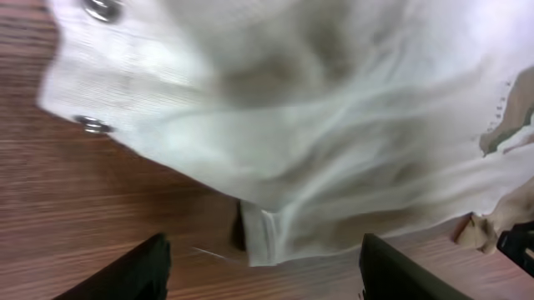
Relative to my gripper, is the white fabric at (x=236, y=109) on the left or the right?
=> left
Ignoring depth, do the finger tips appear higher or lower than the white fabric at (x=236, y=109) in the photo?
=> lower
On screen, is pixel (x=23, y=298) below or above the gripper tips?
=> below
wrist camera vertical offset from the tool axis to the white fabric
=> up by 0.043 m
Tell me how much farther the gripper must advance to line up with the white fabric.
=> 0.021 m
